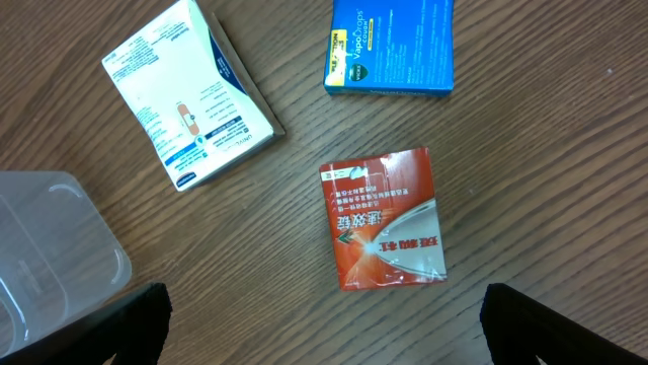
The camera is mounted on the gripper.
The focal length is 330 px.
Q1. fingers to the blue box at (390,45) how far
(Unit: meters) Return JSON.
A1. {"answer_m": 0.168}

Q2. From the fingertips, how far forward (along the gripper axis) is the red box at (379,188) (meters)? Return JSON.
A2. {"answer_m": 0.121}

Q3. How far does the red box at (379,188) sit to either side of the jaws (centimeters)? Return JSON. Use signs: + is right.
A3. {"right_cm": 3.7}

